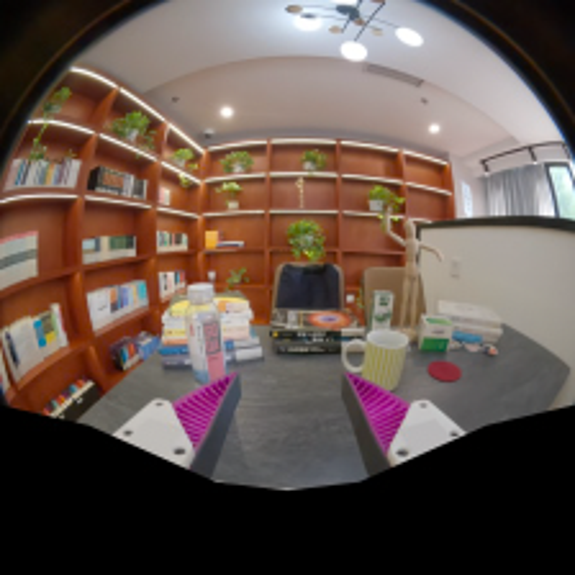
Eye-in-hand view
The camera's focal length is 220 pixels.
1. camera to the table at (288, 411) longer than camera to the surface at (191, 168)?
no
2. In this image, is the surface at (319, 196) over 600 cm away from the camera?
no
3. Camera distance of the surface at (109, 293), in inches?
50.0
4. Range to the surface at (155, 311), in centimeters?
179.0
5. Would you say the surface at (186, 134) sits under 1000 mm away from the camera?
no
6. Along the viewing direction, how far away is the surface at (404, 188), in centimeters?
221.6
